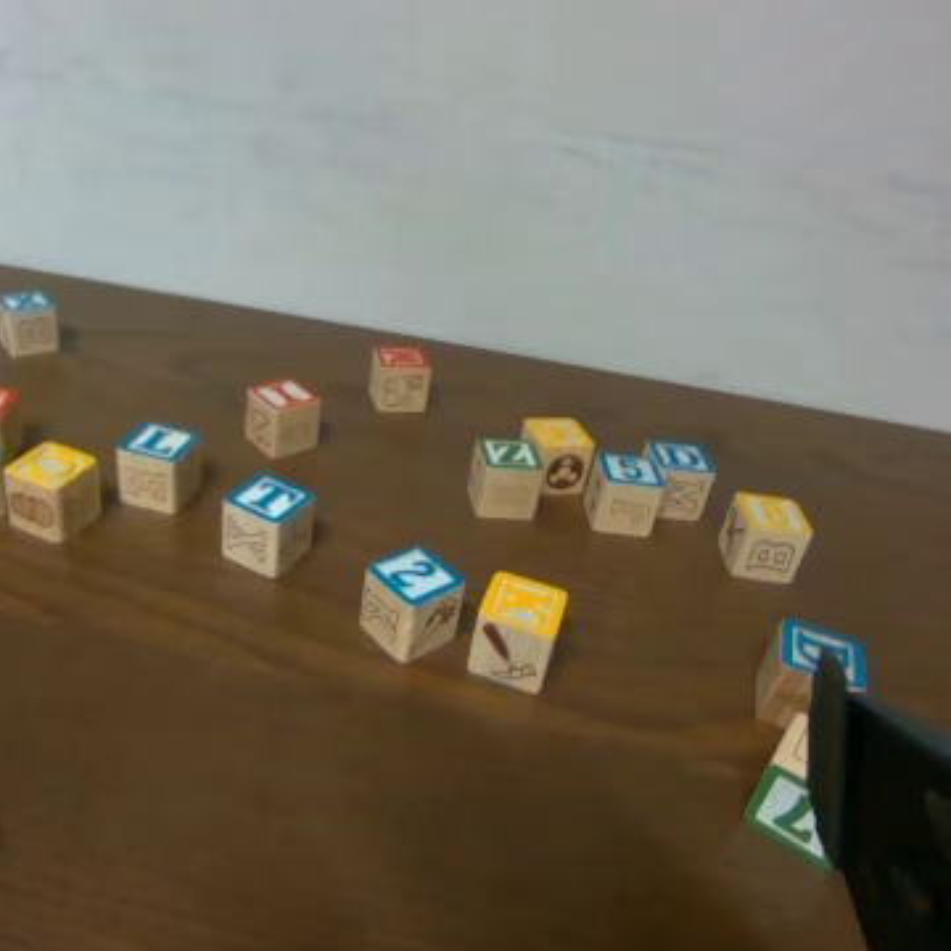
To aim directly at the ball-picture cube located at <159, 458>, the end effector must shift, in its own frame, down.
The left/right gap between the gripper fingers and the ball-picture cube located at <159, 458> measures 3.9 in left.
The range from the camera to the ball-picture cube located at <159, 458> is 15.5 in.
